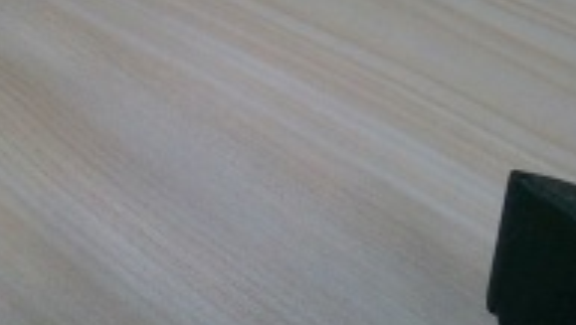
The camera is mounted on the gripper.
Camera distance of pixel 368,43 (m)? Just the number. 0.180
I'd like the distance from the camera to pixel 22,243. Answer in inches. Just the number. 5.2
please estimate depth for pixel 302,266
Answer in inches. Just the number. 5.5
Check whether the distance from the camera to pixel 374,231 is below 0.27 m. yes
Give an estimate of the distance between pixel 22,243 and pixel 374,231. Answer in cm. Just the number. 7.7
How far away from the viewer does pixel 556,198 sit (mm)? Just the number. 85
